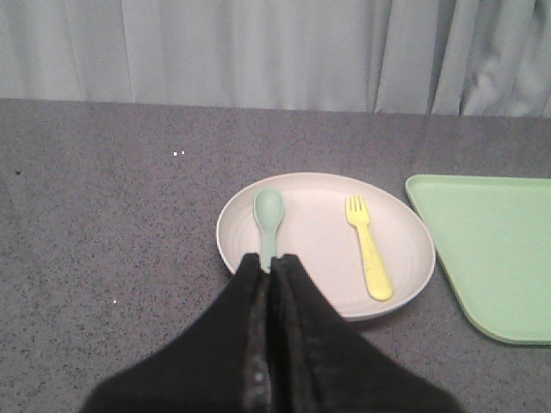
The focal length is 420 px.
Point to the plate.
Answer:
[323,285]

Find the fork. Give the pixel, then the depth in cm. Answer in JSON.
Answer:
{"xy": [369, 245], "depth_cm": 44.9}

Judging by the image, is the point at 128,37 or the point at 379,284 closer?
the point at 379,284

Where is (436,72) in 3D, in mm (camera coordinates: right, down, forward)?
(284, -204, 755)

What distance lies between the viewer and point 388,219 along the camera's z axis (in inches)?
19.26

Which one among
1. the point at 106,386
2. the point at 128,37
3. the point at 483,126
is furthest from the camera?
the point at 483,126

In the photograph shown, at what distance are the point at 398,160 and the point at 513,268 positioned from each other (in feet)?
0.777

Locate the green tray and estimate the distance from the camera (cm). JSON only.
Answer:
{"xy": [491, 259], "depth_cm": 45.6}

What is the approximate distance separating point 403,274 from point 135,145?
1.390ft

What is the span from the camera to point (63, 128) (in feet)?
2.188

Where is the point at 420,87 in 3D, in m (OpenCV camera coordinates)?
(0.260, -0.180, 0.765)

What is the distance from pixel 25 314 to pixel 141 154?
0.288m

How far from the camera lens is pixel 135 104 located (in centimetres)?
76.0

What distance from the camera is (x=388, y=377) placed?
65 mm

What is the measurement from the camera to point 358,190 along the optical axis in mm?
520

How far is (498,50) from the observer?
73.6 centimetres

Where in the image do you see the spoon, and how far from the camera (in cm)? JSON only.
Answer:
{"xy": [268, 214], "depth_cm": 48.1}

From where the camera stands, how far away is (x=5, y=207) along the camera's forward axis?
1.627 ft

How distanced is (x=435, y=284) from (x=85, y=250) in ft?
1.183

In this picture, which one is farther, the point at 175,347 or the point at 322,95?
the point at 322,95

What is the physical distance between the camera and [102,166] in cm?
58.1
